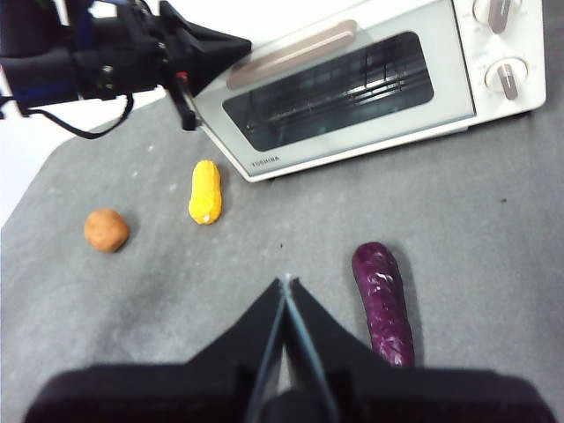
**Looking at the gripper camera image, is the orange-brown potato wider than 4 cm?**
Yes.

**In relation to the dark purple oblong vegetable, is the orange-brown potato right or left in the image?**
Left.

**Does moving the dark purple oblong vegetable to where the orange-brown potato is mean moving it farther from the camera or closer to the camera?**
Farther.

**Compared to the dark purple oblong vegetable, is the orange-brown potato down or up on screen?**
Up.

